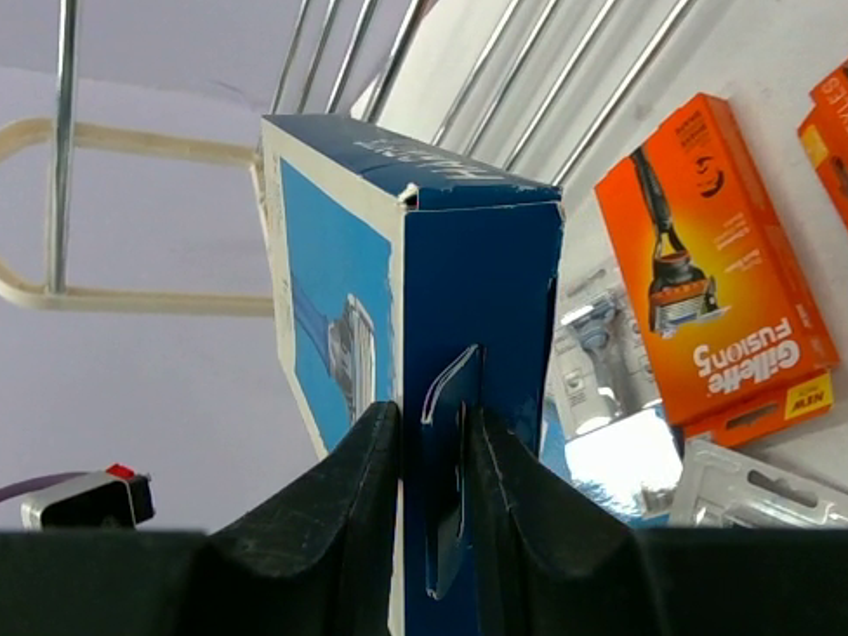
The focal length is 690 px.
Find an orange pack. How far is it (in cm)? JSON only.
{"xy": [739, 344], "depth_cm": 37.4}
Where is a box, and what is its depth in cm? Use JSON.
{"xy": [414, 252], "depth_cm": 12.5}
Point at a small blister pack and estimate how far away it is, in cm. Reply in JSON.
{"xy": [727, 490], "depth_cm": 37.9}
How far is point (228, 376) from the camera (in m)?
0.808
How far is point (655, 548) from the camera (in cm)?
3.3
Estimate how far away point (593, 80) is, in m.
0.515
